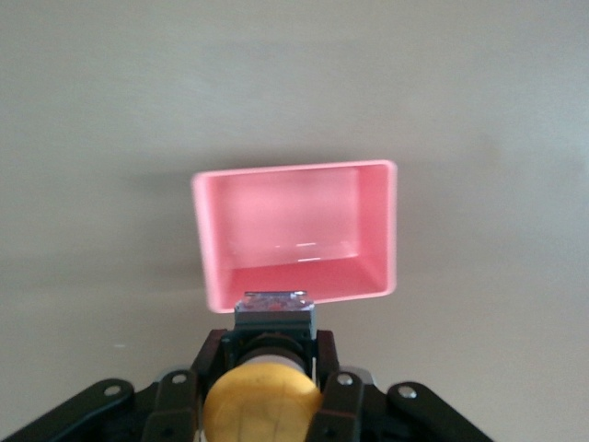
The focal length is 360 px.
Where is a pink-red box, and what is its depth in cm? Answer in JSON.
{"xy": [294, 235], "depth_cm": 34.2}
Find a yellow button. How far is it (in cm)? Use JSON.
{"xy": [263, 403], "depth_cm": 11.2}
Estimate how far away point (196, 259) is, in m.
0.337
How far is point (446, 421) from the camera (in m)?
0.095
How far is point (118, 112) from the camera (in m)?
0.298
